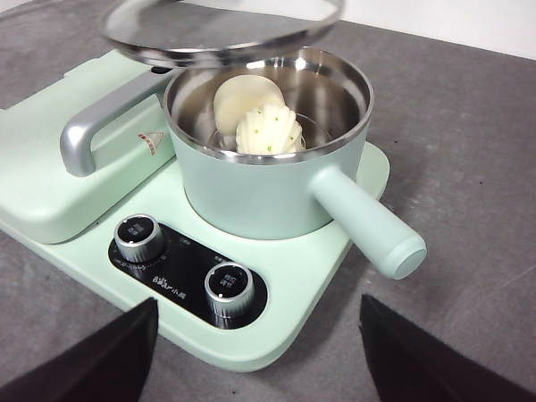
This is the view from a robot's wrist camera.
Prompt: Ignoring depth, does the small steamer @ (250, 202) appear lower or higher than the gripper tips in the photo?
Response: higher

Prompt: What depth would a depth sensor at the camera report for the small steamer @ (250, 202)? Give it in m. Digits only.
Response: 0.287

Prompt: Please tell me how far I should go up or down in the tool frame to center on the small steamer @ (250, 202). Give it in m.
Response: 0.024 down

